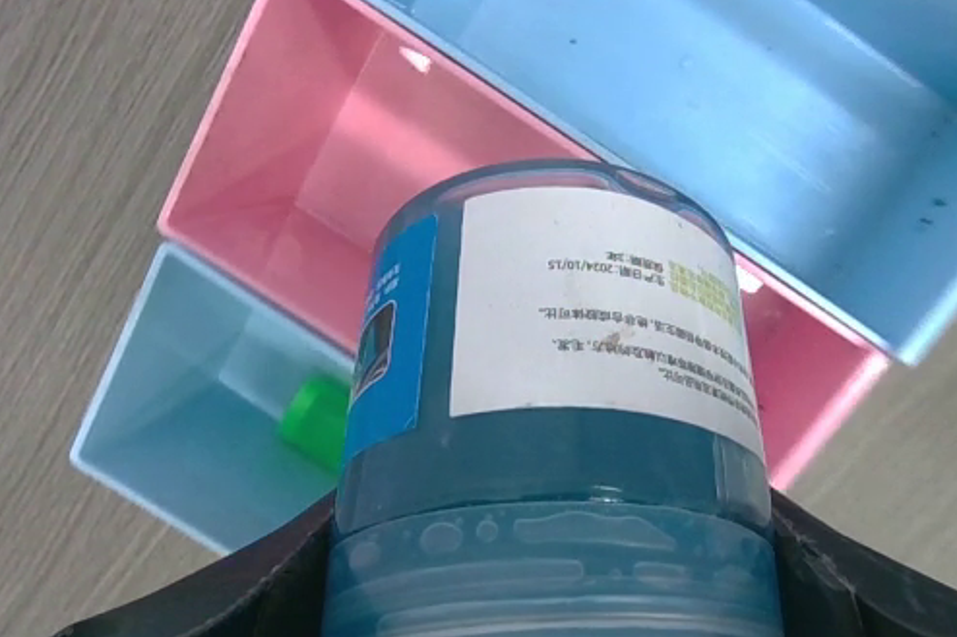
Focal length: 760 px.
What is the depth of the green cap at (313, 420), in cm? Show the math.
Actual size ≈ 2.9 cm
Edge pixels: (307, 457), (322, 374)
Apparent size = sqrt((322 - 307)^2 + (457 - 374)^2) = 84 px
Distance = focal length * actual size / apparent size = 760 * 2.9 / 84 = 26.2 cm
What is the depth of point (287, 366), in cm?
27.0
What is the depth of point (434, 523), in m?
0.086
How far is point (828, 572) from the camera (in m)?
0.092
